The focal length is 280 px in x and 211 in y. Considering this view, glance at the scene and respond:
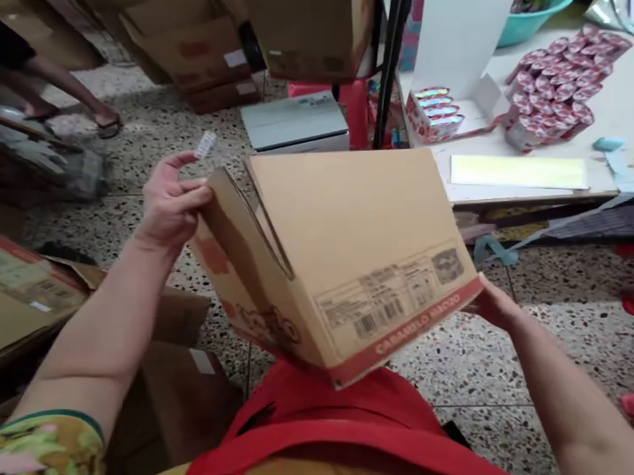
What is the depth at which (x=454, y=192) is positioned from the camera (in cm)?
62.9

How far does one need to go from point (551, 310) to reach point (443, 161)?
1.039 meters

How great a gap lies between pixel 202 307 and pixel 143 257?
979 millimetres

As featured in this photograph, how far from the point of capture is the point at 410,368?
3.496 ft

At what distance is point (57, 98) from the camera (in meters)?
1.645

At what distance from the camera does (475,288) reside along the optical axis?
0.426 metres

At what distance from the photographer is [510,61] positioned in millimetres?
760

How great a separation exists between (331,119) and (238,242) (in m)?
0.793

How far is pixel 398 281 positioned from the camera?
1.101 ft

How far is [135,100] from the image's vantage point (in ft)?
5.576

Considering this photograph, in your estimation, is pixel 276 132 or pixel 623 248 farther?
pixel 623 248

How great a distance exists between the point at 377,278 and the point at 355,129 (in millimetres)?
1190

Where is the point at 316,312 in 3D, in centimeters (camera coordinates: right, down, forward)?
(0.1, 9.8, 27.0)

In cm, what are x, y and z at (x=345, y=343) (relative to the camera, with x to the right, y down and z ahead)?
(3.0, 14.6, 27.9)

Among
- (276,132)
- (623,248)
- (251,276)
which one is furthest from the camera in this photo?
(623,248)

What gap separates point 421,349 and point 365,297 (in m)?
1.005

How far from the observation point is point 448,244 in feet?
1.337

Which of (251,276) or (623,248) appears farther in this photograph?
(623,248)

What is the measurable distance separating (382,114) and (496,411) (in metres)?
1.511

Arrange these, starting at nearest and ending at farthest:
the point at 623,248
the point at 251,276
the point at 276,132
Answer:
the point at 251,276 < the point at 276,132 < the point at 623,248

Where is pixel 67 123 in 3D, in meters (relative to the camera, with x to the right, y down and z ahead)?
(-1.424, -0.855, 1.719)

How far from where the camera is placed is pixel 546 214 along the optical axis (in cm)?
73.9
